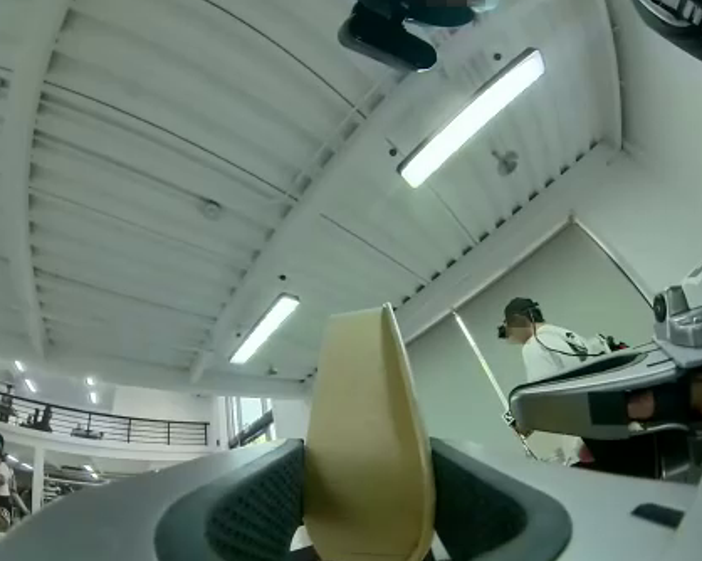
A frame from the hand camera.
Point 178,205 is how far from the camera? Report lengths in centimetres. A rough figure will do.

~199 cm

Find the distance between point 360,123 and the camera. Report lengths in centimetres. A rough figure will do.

~184 cm

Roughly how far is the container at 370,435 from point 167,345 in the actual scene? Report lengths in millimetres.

~4103 mm

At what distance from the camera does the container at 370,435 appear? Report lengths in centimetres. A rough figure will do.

~8 cm

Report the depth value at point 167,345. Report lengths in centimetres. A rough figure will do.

~312 cm

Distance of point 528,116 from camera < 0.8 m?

no

